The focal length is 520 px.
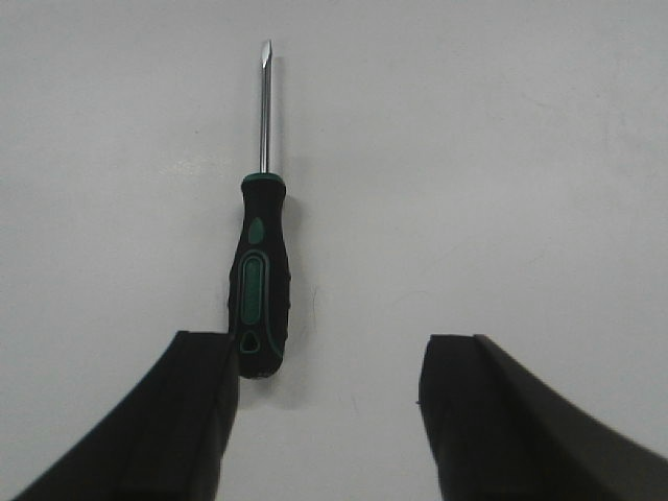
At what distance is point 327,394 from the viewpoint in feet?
0.852

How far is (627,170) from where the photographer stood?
0.918 ft

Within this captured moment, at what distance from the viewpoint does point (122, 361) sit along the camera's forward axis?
0.281 metres

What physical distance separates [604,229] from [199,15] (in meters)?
0.293

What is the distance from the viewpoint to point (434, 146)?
301mm

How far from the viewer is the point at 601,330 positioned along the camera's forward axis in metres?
0.252

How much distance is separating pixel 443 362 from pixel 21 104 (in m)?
0.364

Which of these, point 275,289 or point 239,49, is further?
point 239,49

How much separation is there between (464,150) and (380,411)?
0.151 m

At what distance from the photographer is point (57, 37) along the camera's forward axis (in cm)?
37.6

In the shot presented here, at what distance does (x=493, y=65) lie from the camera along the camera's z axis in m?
0.316

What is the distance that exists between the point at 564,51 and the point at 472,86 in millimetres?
58

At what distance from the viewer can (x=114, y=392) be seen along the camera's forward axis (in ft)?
0.904

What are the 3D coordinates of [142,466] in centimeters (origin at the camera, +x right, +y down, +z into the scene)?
(-2.7, 3.3, 7.4)

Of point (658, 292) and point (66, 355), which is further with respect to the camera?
point (66, 355)

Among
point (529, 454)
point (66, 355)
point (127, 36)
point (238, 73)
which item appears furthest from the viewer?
point (127, 36)

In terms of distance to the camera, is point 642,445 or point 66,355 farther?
point 66,355

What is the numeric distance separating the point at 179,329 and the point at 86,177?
0.121m

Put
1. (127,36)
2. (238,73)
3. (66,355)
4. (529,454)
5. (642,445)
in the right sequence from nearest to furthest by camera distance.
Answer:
1. (529,454)
2. (642,445)
3. (66,355)
4. (238,73)
5. (127,36)

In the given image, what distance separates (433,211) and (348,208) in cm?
4.8

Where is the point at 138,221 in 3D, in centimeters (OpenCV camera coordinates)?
(-11.5, -0.7, 31.1)

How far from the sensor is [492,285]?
0.267 metres

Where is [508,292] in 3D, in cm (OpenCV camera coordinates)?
(9.0, 3.0, 26.5)
